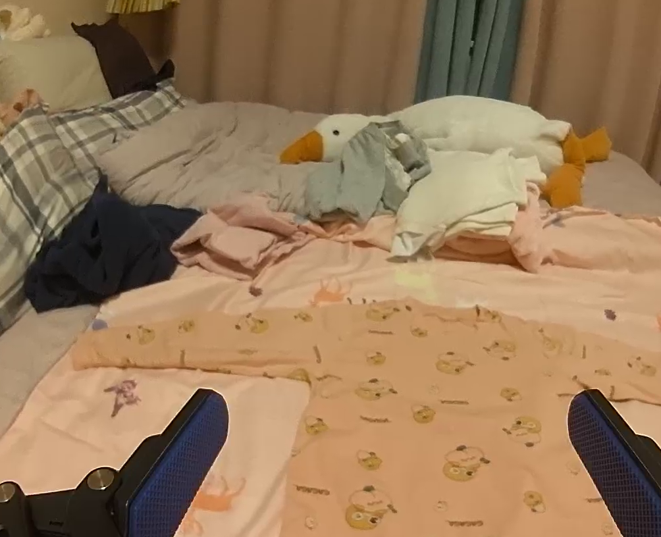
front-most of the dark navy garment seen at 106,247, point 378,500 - Point 378,500.
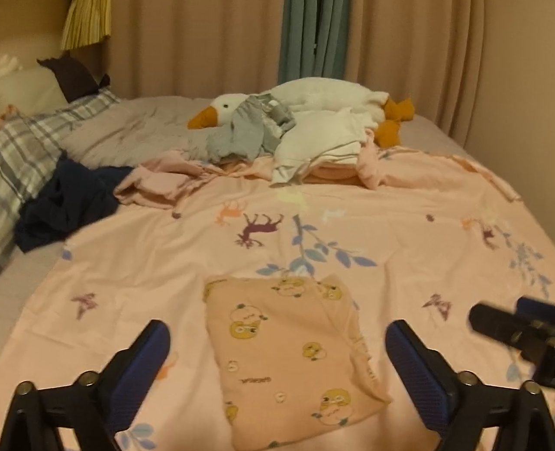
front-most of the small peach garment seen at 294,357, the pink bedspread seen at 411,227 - The small peach garment.
